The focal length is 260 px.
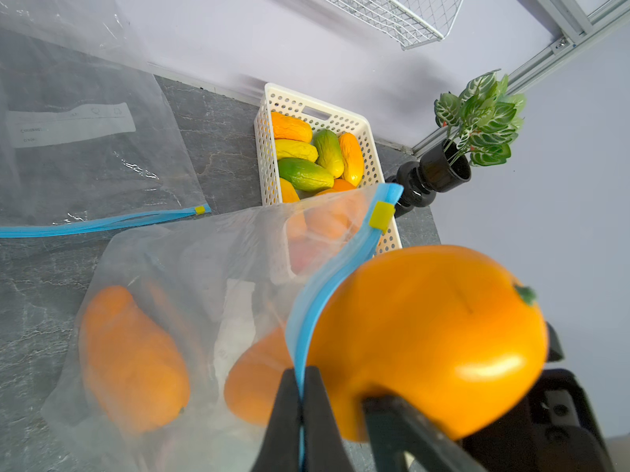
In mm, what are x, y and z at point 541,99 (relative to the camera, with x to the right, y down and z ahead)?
(510, -292, 642)

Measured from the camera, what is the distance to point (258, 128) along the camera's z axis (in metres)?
0.50

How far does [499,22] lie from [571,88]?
0.712 ft

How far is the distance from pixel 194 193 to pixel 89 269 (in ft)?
0.55

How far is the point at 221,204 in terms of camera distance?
42.9 cm

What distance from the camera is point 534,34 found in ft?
1.92

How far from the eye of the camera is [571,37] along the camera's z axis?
570 millimetres

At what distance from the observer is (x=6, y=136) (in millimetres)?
296

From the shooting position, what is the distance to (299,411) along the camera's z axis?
0.08 meters

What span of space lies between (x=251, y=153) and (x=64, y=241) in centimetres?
31.0

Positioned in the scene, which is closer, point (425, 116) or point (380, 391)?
point (380, 391)

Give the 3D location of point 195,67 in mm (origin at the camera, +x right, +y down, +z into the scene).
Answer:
(-227, -299, 482)

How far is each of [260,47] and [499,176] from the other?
62.8 cm

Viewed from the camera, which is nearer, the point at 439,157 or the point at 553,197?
the point at 439,157

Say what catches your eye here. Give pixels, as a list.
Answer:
- round orange mango (427, 335)
- clear zip-top bag (198, 265)

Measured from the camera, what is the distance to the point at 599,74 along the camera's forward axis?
57.3 centimetres

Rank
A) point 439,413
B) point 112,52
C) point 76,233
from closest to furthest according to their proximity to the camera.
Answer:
point 439,413 < point 76,233 < point 112,52

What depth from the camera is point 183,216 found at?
385 mm
